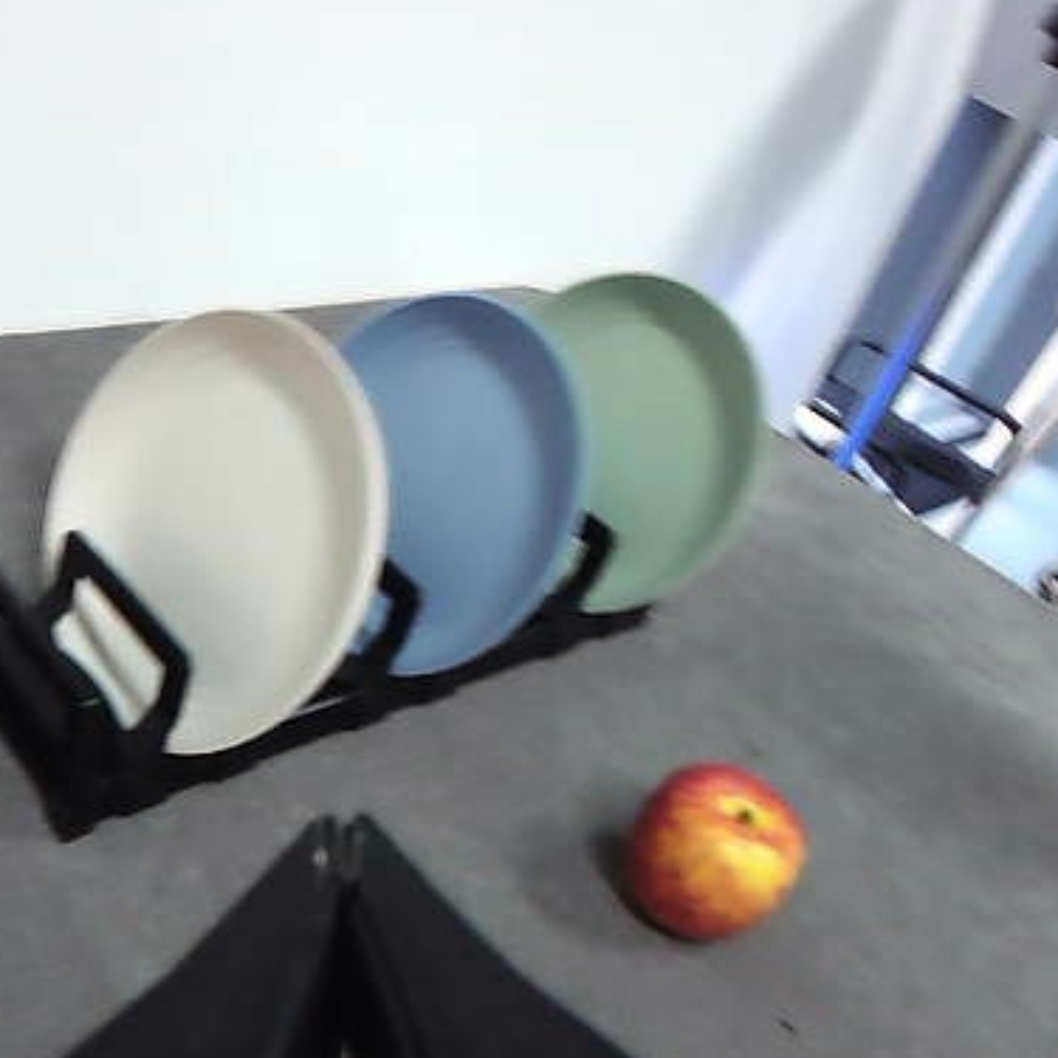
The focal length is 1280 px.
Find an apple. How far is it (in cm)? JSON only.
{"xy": [715, 853], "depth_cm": 55.4}
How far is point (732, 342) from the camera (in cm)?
70.9
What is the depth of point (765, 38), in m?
1.219
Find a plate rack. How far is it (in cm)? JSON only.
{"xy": [49, 681], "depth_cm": 52.7}
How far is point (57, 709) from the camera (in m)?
0.539
